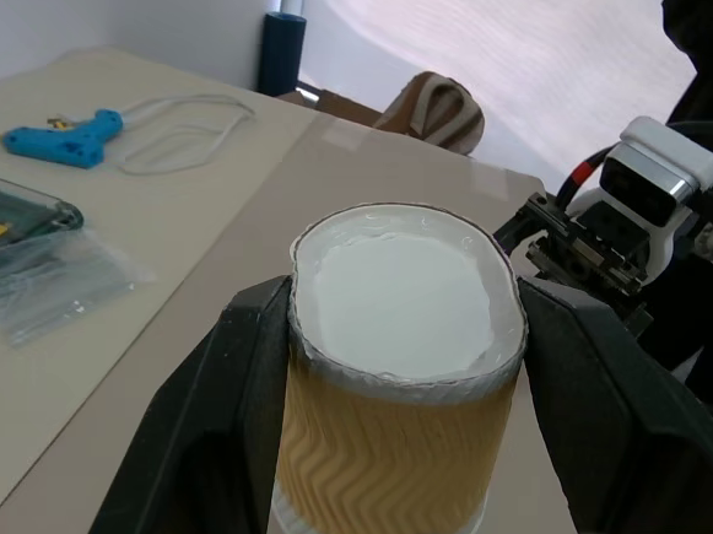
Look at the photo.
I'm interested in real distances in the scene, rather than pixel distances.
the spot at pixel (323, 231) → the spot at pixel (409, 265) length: 22 millimetres.
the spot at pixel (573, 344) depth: 75 millimetres.
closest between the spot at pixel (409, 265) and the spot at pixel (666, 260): The spot at pixel (409, 265).
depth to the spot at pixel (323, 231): 114 millimetres.
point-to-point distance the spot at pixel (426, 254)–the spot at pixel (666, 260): 219 millimetres.
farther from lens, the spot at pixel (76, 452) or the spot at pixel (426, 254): The spot at pixel (76, 452).
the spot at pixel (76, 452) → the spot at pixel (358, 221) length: 264 millimetres.
